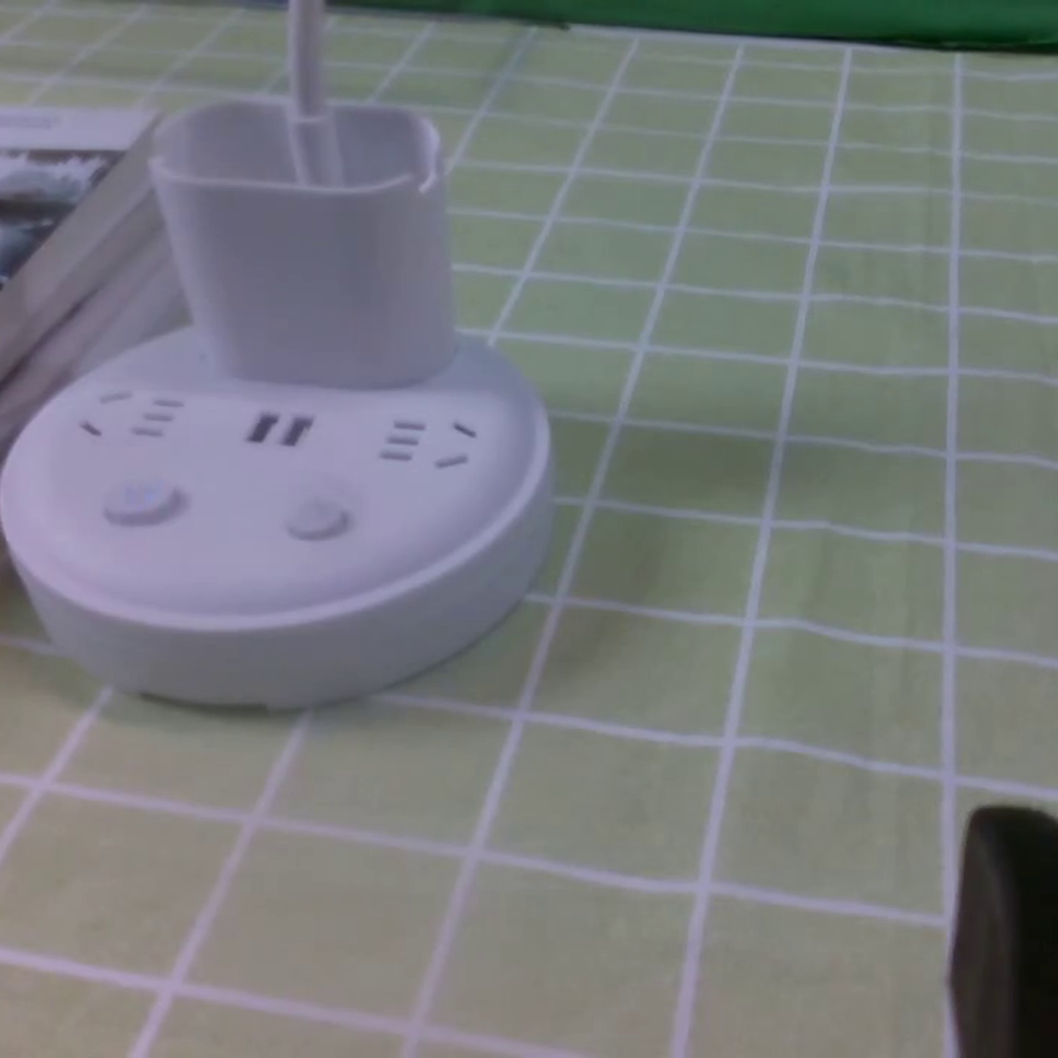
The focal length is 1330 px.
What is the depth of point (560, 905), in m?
0.26
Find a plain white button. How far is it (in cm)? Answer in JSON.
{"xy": [143, 501], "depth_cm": 30.5}
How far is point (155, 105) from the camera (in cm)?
55.2
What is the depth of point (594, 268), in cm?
45.6
